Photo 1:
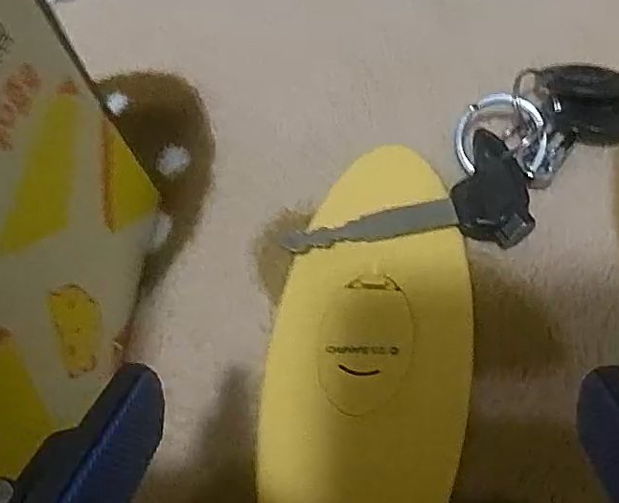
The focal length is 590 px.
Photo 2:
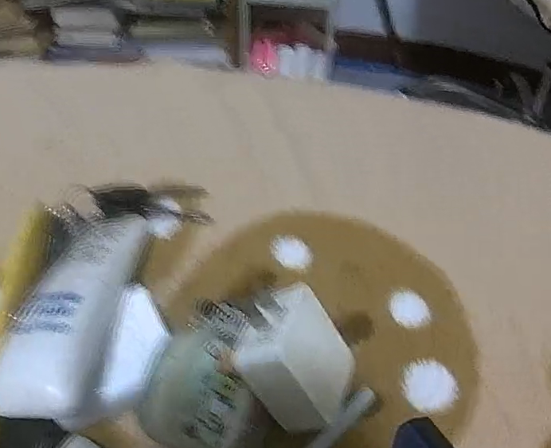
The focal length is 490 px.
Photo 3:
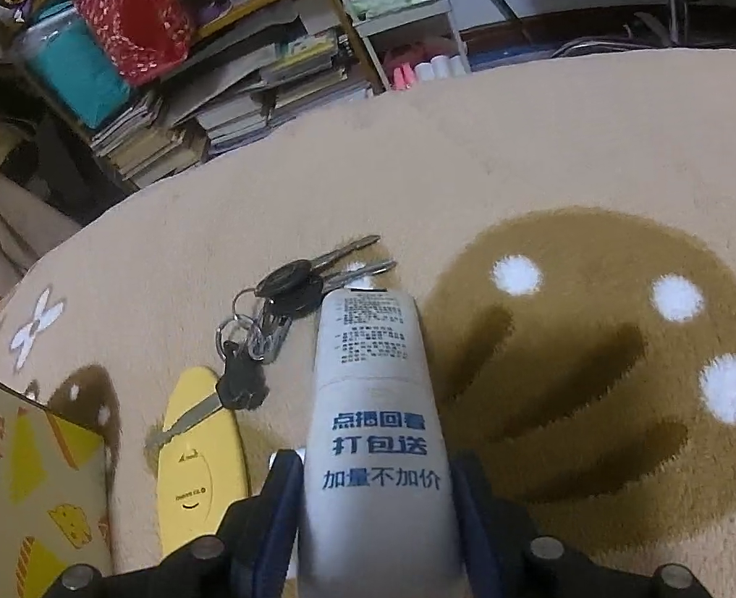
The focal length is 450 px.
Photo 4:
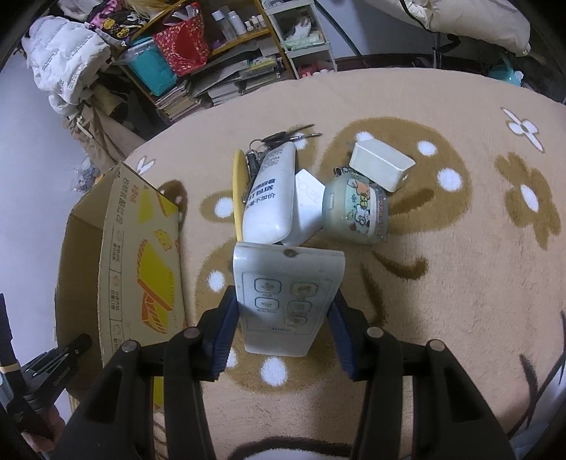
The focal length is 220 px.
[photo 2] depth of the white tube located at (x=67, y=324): 18 centimetres
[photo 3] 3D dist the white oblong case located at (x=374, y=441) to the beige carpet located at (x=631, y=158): 20 centimetres
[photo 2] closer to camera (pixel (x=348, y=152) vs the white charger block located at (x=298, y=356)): the white charger block located at (x=298, y=356)
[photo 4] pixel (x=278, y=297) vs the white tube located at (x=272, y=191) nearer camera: pixel (x=278, y=297)
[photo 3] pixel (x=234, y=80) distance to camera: 89 centimetres
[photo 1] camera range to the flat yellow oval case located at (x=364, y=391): 15 centimetres
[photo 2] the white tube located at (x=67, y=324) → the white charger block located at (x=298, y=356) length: 9 centimetres
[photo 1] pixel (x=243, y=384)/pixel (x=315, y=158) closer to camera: pixel (x=243, y=384)
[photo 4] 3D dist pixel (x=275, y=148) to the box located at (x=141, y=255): 19 centimetres
